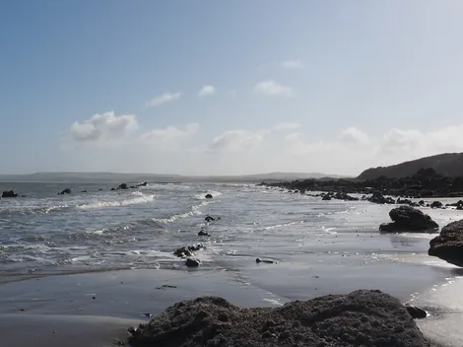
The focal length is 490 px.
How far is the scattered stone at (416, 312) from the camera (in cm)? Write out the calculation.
Endpoints: (406, 310), (427, 313)
Actual span ≈ 28.5 cm
Apparent span = sqrt((427 - 406)^2 + (313 - 310)^2) = 21 px
Distance from the camera = focal length * actual span / apparent span = 490 * 28.5 / 21 = 665.0 cm
